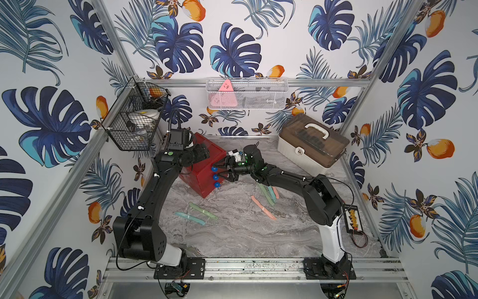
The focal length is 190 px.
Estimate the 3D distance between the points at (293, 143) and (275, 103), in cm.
23.9
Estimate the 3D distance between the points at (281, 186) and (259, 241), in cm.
33.4
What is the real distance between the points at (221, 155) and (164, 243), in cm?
46.0
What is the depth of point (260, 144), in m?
1.212
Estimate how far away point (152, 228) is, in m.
0.419
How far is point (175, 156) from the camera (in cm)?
56.7
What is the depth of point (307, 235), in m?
0.849
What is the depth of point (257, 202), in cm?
94.5
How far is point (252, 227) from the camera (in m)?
0.873
